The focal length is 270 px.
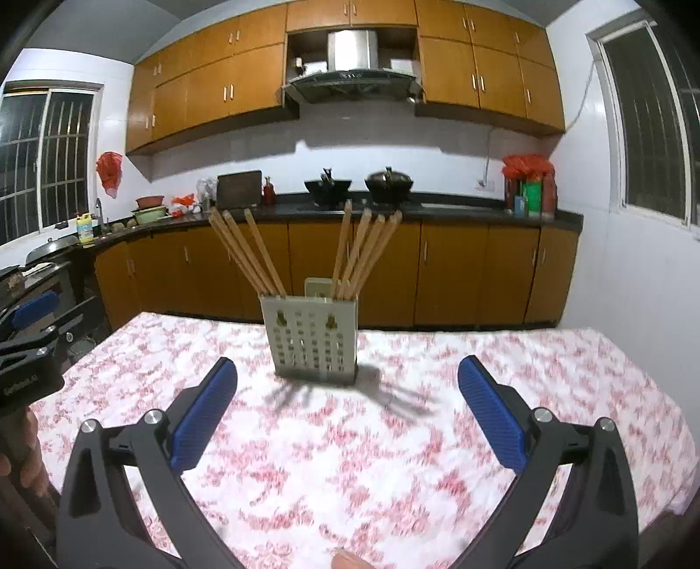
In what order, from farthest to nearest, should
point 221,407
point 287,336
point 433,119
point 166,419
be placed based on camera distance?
point 433,119
point 287,336
point 221,407
point 166,419

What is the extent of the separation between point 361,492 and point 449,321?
5.064ft

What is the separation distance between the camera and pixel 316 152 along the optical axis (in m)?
1.867

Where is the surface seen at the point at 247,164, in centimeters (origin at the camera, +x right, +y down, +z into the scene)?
(-82.5, -99.4, 193.7)

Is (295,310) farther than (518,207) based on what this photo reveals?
No

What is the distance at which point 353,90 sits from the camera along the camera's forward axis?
148.0cm

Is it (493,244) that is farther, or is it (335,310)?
(493,244)

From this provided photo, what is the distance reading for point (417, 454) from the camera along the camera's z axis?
0.863ft

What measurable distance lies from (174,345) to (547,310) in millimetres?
2061

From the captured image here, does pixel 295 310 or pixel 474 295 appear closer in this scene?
pixel 295 310

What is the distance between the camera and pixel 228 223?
274 millimetres

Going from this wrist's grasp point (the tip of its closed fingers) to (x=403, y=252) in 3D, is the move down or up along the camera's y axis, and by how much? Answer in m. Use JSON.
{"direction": "up", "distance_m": 0.226}

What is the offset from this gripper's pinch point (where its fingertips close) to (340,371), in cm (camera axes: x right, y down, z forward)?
(-1.2, 8.9, 25.3)

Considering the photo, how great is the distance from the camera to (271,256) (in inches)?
62.48

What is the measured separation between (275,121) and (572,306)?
8.618 ft

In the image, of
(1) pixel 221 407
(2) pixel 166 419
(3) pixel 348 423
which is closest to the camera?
(2) pixel 166 419

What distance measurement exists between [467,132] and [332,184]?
117.4 cm

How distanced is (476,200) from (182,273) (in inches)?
90.18

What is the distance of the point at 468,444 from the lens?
26.4 centimetres

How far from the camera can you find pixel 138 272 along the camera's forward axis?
59.30 inches

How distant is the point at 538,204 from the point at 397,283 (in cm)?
127.4

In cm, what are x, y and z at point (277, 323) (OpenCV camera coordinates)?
(-9.8, 5.2, 36.2)

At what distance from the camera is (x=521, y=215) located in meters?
1.514

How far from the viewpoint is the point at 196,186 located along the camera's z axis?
1916mm

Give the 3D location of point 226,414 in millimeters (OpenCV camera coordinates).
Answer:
(-168, 178, 314)

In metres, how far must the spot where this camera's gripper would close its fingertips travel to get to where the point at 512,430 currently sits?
0.083

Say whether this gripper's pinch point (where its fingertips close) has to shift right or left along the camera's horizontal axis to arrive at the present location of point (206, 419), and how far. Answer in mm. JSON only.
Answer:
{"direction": "left", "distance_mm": 51}
